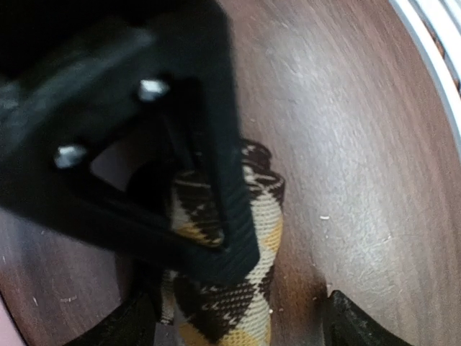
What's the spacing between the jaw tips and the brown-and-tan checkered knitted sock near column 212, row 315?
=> 26 millimetres
